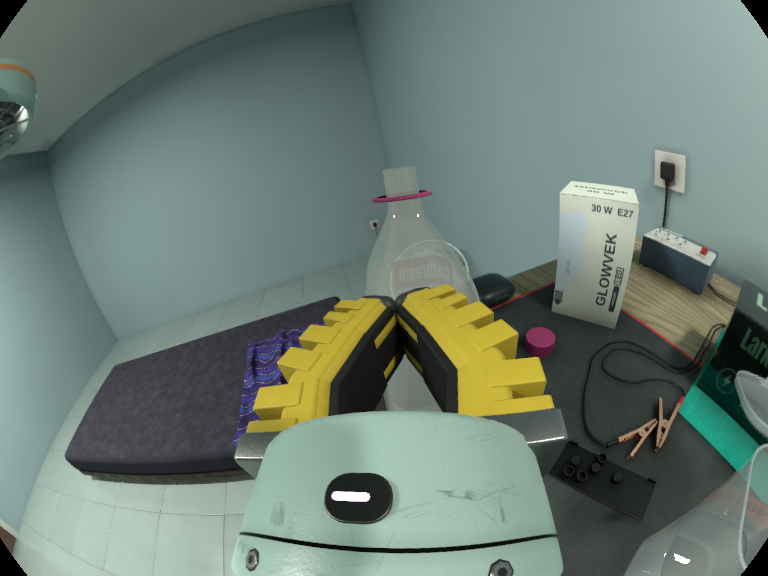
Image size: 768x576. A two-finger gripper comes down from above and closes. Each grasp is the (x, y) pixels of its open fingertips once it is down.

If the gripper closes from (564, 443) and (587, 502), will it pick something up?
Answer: Yes

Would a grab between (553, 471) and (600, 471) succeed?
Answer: No

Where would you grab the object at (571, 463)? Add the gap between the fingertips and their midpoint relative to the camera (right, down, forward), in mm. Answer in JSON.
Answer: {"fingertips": [[556, 442], [590, 505]], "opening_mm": 67, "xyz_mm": [150, 147, 147]}

